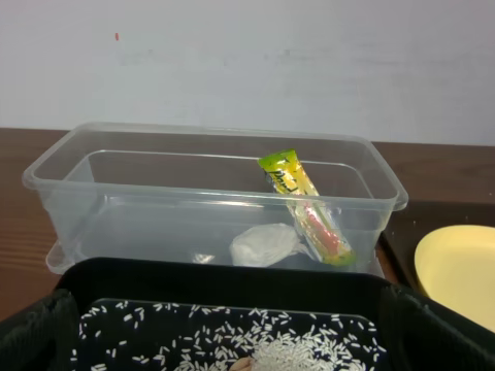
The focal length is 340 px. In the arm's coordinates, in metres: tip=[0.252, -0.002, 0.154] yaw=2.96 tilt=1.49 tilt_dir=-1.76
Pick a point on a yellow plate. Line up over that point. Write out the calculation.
Yellow plate: pixel (484, 264)
Spot straight below the gripper: below the image
Gap right in the image ≈ 0.269 m
Gap up in the image ≈ 0.183 m
Image right, in the arm's axes = (cos(yaw), sin(yaw)) = (cos(2.96), sin(2.96)) = (-0.984, 0.181)
Image up, in the arm's axes = (-sin(yaw), cos(yaw)) = (-0.181, -0.984)
Move = gap right × image right + gap up × image up = 0.269 × (-0.984, 0.181) + 0.183 × (-0.181, -0.984) = (-0.298, -0.131) m
Goal = tip + move = (0.252, -0.002) + (-0.298, -0.131) = (-0.046, -0.133) m
Distance to move = √((-0.298)² + (-0.131)²) = 0.326 m
Lined up already (within 0.02 m)? 0.326 ≥ 0.02, so no
